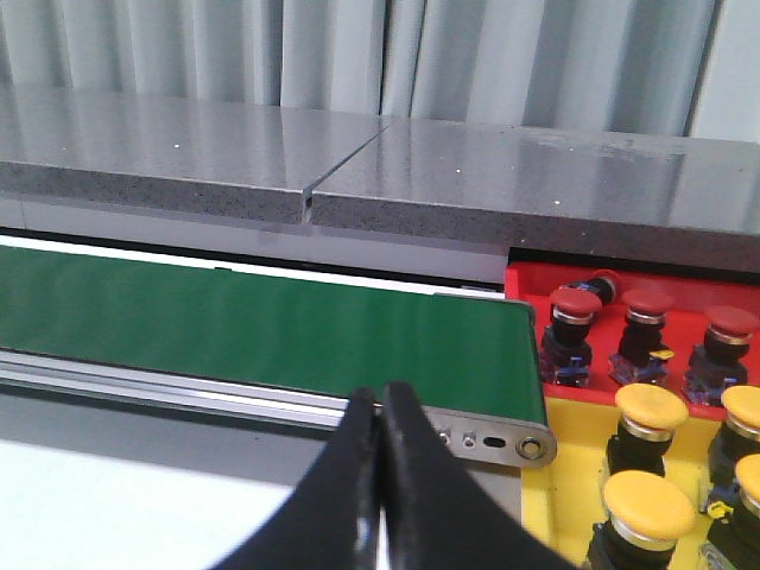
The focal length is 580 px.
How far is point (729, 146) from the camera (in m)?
1.048
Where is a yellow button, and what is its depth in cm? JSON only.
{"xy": [645, 501], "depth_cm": 26.0}
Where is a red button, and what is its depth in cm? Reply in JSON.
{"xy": [574, 302], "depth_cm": 44.4}
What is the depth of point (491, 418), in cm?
32.2
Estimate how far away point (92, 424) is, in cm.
40.9
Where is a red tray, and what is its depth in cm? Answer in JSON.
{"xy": [529, 279], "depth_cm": 63.0}
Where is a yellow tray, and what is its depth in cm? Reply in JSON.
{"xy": [561, 492], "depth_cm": 36.9}
